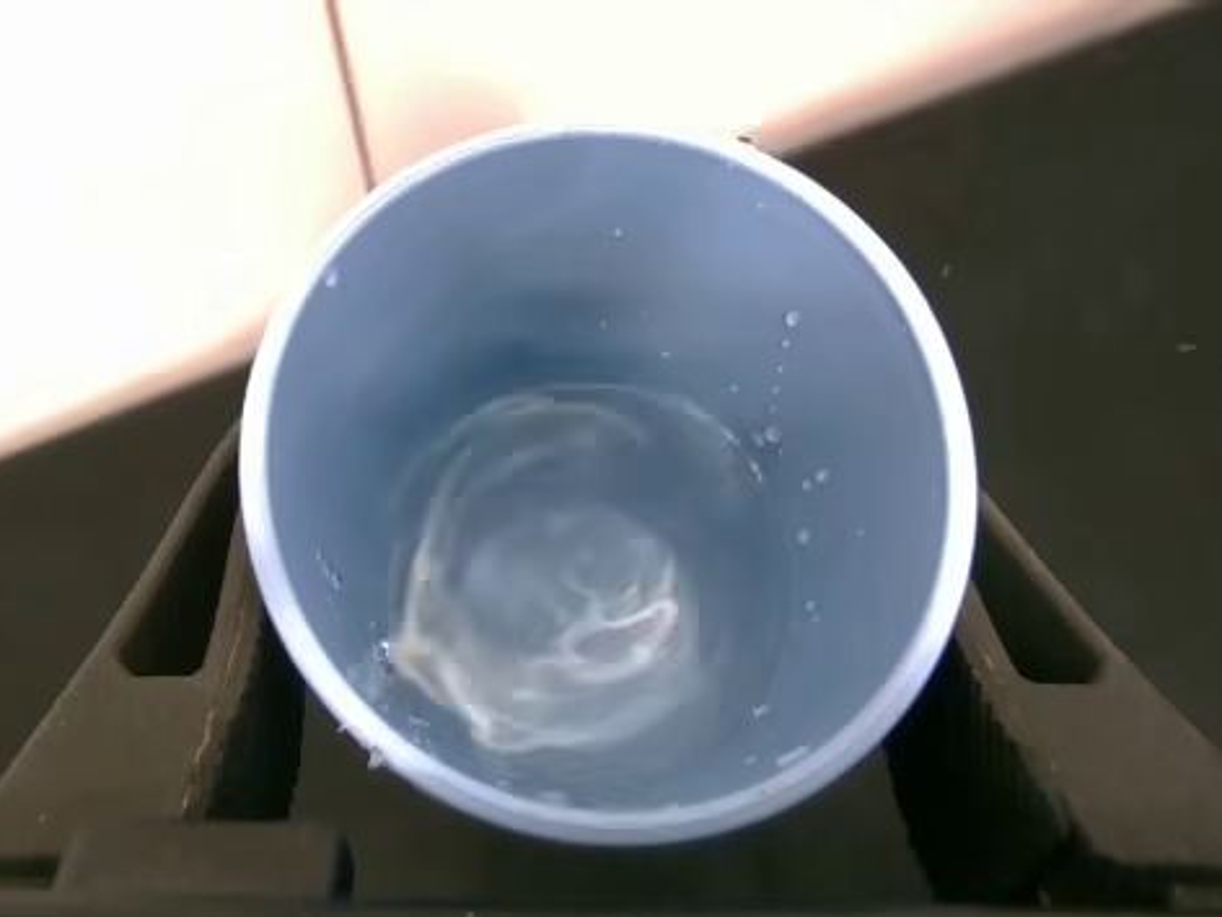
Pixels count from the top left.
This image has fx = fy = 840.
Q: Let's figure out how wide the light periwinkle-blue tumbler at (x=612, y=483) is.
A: 0.068 m.
